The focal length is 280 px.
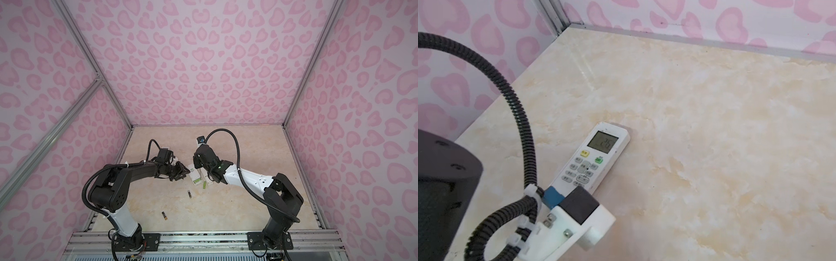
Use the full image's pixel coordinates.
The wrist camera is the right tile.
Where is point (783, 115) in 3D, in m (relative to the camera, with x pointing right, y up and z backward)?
(0.204, 0.020, -0.332)

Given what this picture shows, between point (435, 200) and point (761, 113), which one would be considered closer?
point (435, 200)

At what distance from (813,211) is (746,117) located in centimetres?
14.8

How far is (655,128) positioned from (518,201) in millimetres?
214

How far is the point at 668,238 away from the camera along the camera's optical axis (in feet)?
0.950

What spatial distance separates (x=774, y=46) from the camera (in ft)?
1.446

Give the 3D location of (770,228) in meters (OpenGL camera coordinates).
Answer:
(0.147, -0.094, -0.251)

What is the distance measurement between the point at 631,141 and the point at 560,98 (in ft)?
0.569

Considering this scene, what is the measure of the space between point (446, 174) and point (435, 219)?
0.020 meters

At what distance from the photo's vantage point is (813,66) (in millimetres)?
364

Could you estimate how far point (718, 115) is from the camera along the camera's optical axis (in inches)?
14.68

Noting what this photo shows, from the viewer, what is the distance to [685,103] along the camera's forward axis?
0.409 metres

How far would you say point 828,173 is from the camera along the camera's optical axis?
262 mm

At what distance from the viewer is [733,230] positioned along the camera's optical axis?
0.266m

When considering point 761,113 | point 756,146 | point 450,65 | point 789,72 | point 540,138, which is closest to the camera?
point 756,146

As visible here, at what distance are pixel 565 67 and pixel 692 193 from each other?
0.360 m

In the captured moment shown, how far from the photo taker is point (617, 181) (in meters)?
0.367

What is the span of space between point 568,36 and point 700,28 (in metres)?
0.276

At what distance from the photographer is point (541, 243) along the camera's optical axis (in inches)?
9.39

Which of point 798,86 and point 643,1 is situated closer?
point 798,86

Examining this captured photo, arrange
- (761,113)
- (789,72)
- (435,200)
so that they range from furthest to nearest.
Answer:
1. (789,72)
2. (761,113)
3. (435,200)

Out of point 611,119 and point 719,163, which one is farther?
point 611,119

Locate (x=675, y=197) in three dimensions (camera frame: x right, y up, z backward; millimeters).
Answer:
(57, -74, -318)
